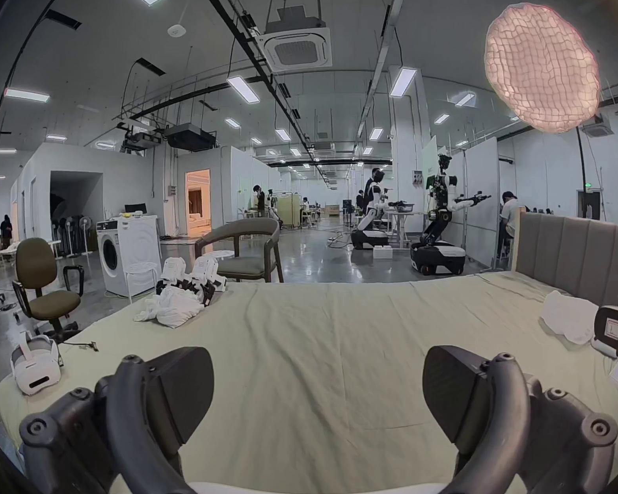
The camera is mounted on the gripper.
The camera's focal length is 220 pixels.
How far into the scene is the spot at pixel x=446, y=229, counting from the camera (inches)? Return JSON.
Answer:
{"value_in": 147.8}
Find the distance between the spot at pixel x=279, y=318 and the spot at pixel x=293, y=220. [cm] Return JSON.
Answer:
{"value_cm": 712.0}
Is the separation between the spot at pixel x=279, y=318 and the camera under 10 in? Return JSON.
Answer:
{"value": false}
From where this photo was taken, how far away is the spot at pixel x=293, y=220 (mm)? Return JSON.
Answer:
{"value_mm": 7732}
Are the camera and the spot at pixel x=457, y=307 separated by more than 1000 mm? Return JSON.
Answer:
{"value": false}
